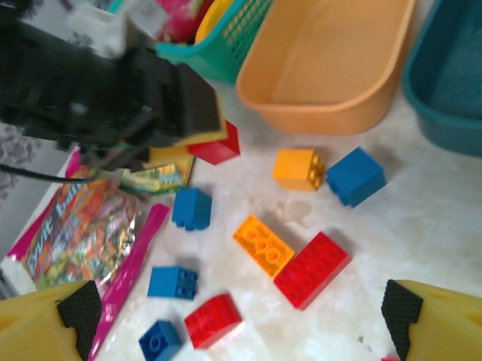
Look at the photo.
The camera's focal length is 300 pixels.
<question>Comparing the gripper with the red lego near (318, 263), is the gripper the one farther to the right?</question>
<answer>No</answer>
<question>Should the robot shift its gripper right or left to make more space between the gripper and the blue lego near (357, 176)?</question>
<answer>Left</answer>
